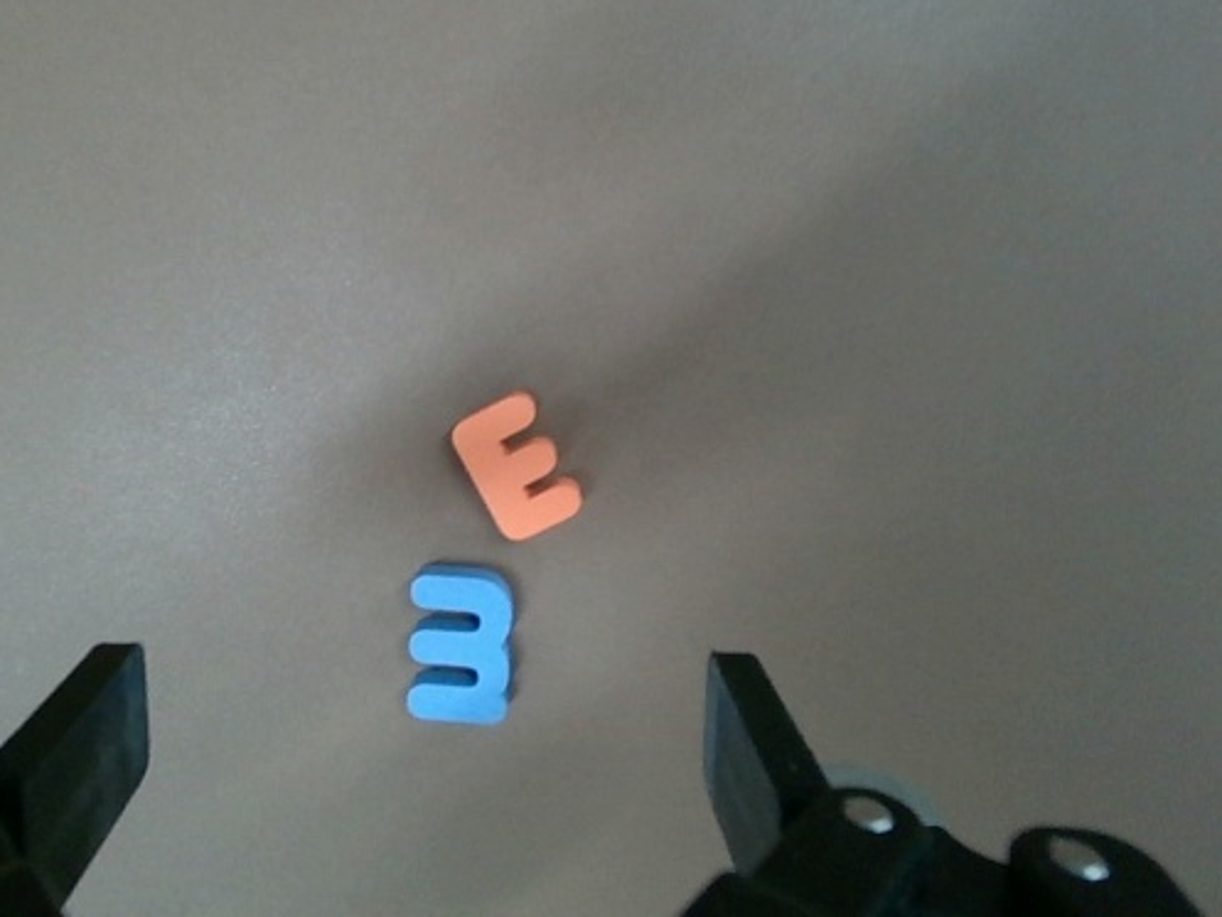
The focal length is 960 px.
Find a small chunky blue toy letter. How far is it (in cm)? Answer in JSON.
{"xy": [461, 645], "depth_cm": 22.9}
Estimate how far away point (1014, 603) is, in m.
0.226
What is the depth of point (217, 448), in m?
0.235
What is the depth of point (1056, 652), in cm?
22.6
